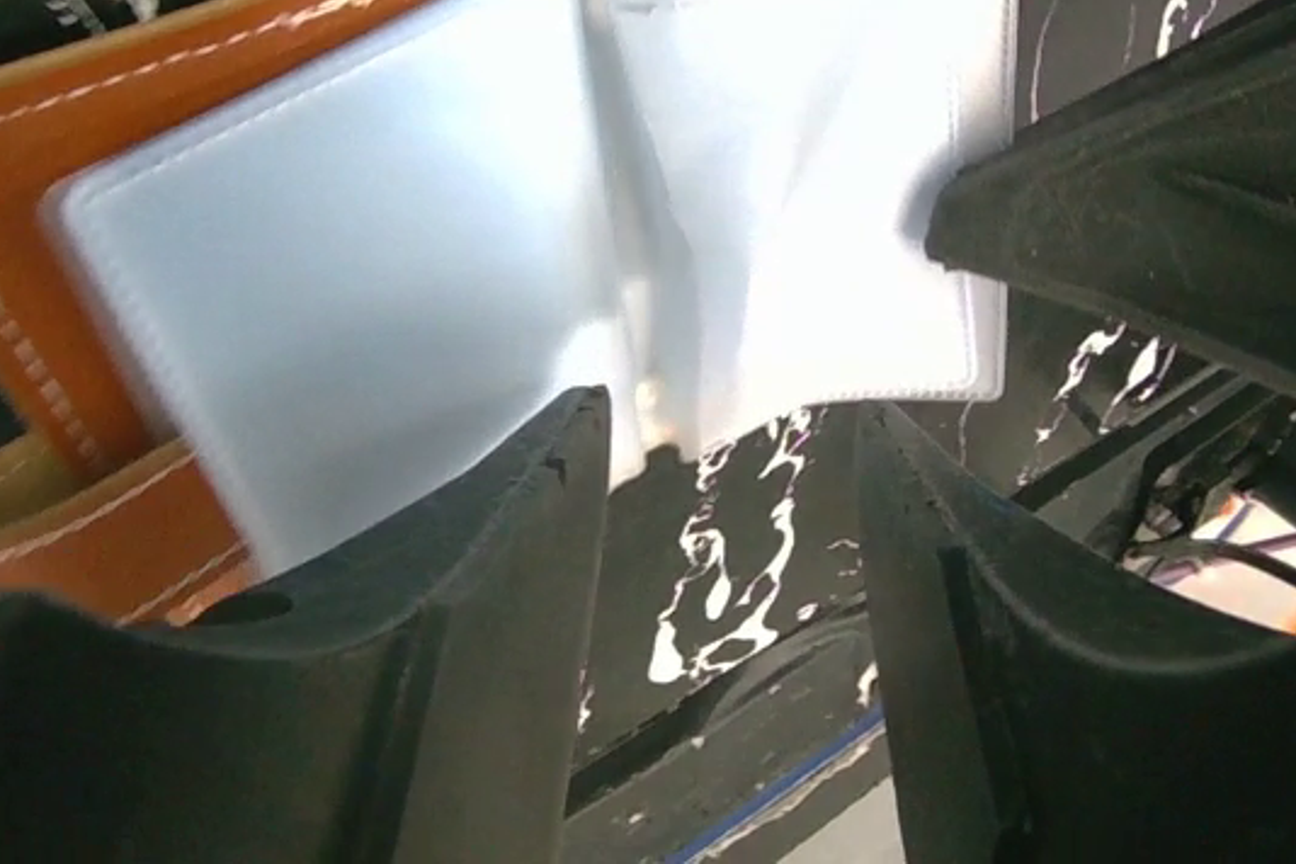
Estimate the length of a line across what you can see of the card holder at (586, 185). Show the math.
Real size ≈ 13.4 cm
Edge pixels: (113, 341), (1006, 104)
Size in the image = √((1006 − 113)² + (341 − 104)²) = 924 px
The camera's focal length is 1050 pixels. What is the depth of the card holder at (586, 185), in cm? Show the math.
Distance = focal length × real size / size in the image = 1050 × 13.4 / 924 = 15.2 cm
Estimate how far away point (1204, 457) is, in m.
0.41
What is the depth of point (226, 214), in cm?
11.5
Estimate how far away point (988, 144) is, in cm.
17.7
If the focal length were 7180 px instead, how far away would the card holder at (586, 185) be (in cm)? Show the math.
Distance = focal length × real size / size in the image = 7180 × 13.4 / 924 = 104.1 cm
